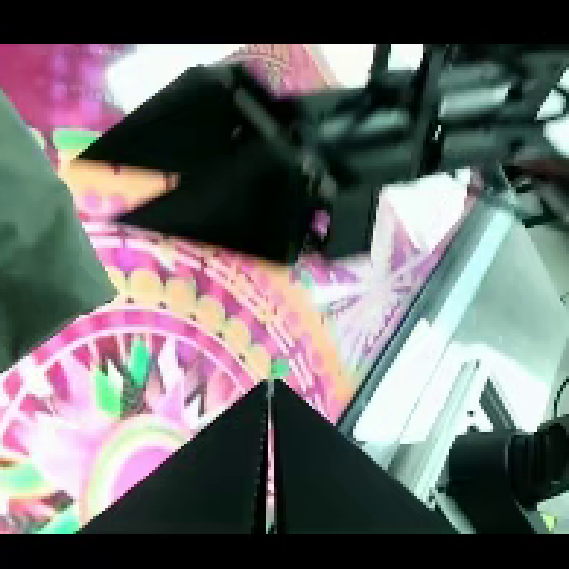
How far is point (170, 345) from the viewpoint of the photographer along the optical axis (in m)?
0.59

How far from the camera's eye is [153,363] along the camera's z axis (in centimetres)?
57.3

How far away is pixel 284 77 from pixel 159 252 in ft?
0.96

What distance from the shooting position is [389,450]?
0.77 meters

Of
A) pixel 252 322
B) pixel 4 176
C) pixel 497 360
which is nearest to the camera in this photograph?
pixel 4 176

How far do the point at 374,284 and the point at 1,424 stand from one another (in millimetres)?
484

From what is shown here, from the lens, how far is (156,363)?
0.58m

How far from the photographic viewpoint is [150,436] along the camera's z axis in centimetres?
55.7

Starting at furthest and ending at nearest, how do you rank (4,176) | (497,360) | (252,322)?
(497,360), (252,322), (4,176)

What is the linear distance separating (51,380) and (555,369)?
913mm

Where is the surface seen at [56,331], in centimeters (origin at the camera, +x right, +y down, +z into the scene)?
(-16.3, 3.3, 49.7)

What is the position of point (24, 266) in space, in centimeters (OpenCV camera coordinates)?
(-17.9, -1.2, 47.9)

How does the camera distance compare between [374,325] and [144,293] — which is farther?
[374,325]

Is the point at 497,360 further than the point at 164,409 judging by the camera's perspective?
Yes

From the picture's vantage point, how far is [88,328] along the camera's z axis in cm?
53.4

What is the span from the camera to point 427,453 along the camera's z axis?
2.660 feet

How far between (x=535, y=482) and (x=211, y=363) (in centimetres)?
38.3

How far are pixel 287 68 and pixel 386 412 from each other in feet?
1.32

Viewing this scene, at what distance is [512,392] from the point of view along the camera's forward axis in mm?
1025

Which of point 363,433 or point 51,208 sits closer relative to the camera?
point 51,208

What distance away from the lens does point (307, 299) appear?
739 mm

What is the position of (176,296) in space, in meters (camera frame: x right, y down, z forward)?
(-0.094, 0.010, 0.607)

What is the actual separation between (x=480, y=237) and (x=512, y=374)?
0.21 m
